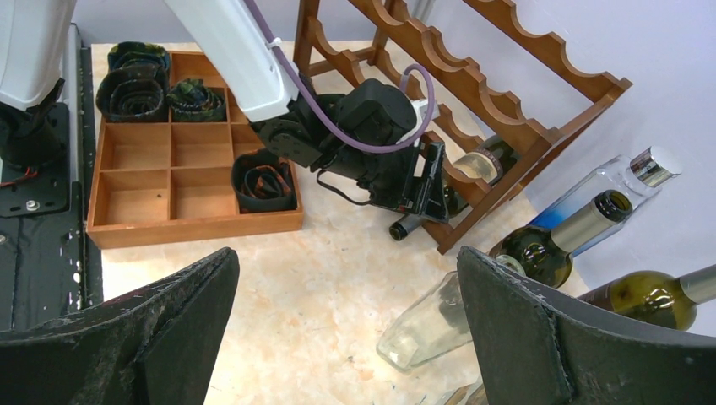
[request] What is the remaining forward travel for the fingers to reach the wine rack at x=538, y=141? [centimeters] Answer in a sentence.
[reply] The remaining forward travel before the fingers are even with the wine rack at x=538, y=141 is 21.9 cm.
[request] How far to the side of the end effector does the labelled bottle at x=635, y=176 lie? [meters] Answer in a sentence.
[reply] Taken left-right from the claw, the labelled bottle at x=635, y=176 is located 0.265 m right.
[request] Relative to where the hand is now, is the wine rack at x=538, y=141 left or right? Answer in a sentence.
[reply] Compared with the jaws, the wine rack at x=538, y=141 is off to the right.
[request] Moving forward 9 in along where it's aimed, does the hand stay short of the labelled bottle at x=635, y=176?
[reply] no
